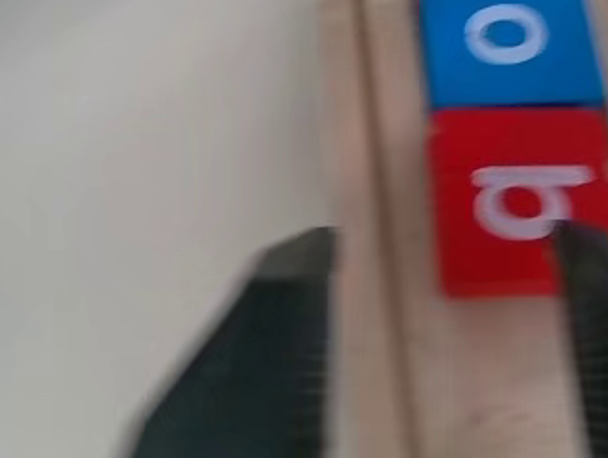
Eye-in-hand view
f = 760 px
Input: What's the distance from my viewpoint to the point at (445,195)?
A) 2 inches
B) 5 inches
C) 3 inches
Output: B) 5 inches
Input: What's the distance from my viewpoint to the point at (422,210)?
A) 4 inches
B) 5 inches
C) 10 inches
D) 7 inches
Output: B) 5 inches
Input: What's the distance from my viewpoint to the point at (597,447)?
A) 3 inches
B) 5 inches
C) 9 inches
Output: A) 3 inches
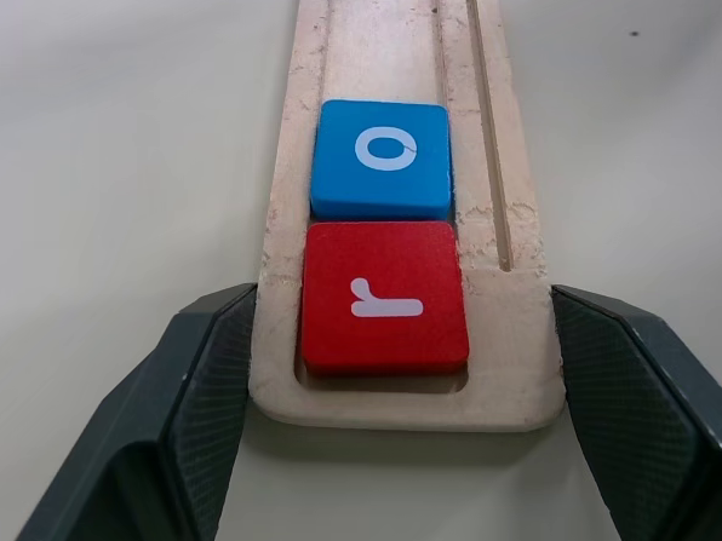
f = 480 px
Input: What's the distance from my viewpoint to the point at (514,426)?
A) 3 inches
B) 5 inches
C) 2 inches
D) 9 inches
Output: A) 3 inches
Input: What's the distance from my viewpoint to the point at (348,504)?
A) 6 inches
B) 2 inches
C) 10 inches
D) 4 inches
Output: D) 4 inches
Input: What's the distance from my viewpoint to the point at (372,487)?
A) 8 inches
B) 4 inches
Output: B) 4 inches
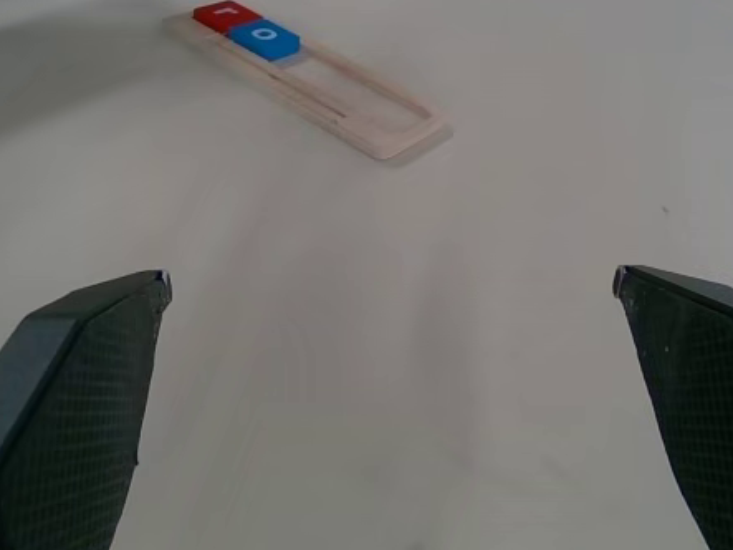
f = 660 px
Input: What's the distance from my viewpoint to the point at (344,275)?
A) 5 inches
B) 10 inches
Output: B) 10 inches
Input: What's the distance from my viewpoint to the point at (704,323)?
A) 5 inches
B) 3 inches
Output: B) 3 inches
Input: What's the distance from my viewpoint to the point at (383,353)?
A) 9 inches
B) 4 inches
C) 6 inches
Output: A) 9 inches
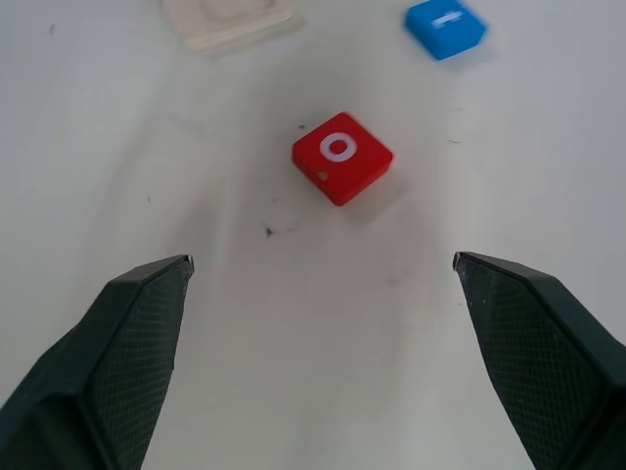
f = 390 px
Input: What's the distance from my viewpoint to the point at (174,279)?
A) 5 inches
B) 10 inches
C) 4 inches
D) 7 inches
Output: C) 4 inches
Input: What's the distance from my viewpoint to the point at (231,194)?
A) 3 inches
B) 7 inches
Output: B) 7 inches
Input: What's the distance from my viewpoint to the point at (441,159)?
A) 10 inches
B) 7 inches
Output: B) 7 inches
